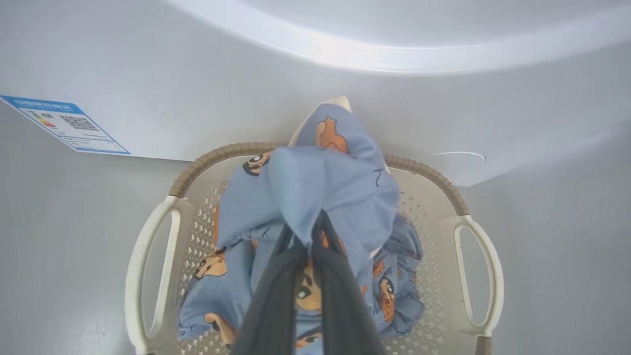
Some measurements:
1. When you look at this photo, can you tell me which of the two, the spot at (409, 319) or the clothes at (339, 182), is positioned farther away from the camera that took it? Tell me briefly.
The spot at (409, 319), I'd say.
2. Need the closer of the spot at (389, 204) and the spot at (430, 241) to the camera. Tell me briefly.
That's the spot at (389, 204).
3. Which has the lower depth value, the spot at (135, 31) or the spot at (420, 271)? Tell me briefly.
The spot at (135, 31), by the look of it.
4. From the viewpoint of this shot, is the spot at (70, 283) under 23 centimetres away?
No.
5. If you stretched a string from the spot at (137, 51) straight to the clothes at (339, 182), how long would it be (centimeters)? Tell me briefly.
Around 16.4 centimetres.
